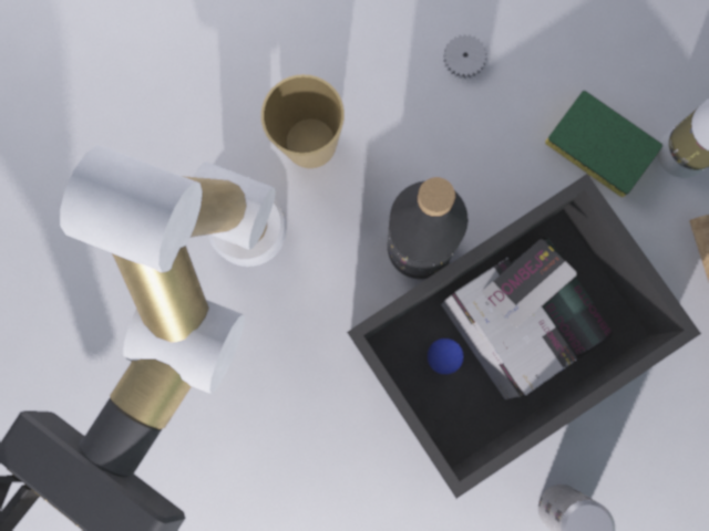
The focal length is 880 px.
Operator: Estimate the camera's range to the sponge at (604, 144).
Robot: Depth: 101.2 cm.
Operator: Depth of the cup at (304, 120) from the viewer?
Robot: The depth is 104.7 cm.
Operator: From the camera's point of view, is the ball at (444, 356) more than 50 cm away?
Robot: Yep
Operator: Camera distance of pixel (129, 319)?
Robot: That's 102.6 cm.
Operator: How far does the box at (506, 343) lie from the point of view of this shot?
Robot: Around 92.7 cm.
